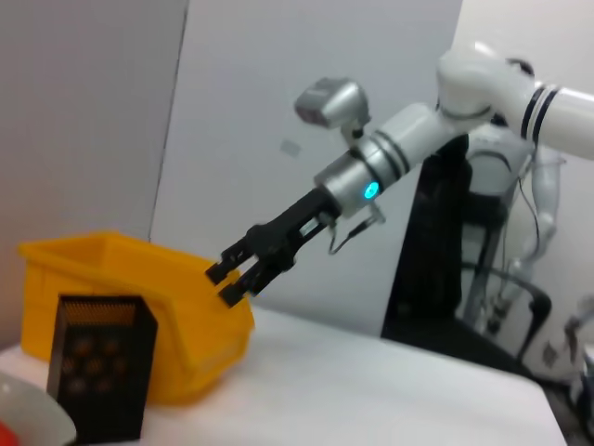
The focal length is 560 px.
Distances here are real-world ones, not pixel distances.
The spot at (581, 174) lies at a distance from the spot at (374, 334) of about 2.05 m.
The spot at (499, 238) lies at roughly 2.47 m from the camera.
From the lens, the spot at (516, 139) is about 2.29 m away.
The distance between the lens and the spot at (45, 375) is 0.57 m.
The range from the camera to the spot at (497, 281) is 2.44 m.
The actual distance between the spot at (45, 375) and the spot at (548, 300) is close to 1.53 m.
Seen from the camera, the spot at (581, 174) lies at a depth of 2.55 m.
